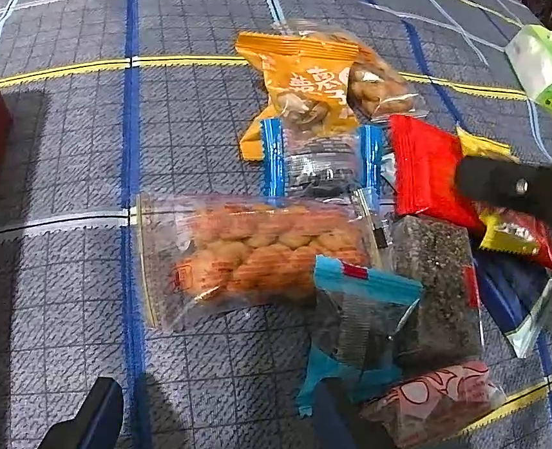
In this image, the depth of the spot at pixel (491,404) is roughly 0.12 m.
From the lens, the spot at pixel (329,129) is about 0.18 m away.
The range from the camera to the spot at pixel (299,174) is 0.17 m.
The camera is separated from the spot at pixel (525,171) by 0.12 m.
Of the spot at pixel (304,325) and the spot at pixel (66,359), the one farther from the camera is the spot at pixel (304,325).
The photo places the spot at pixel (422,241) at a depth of 0.16 m.
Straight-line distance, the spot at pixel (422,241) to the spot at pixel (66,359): 0.15 m.
